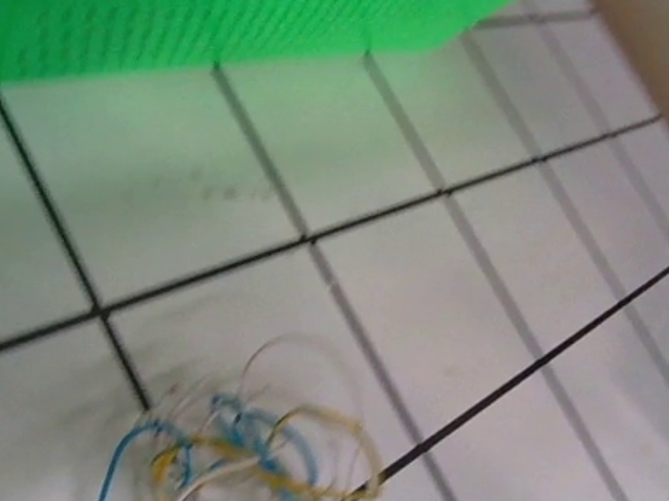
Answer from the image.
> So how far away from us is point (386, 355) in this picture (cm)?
29.3 cm
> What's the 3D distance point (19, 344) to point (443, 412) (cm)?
17.6 cm
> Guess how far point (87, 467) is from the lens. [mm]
203 mm
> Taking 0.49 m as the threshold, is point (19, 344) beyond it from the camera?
no
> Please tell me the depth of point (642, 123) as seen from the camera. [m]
0.540 m
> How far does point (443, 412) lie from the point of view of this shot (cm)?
29.6 cm
